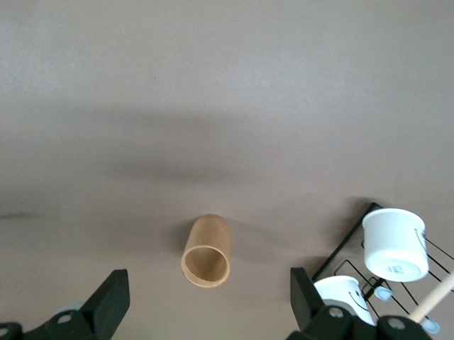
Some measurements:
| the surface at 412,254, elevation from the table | 15.5 centimeters |
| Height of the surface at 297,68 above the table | 0.0 centimeters |
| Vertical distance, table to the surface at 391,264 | 14.1 centimeters |
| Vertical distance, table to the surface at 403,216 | 10.1 centimeters |
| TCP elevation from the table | 37.7 centimeters |
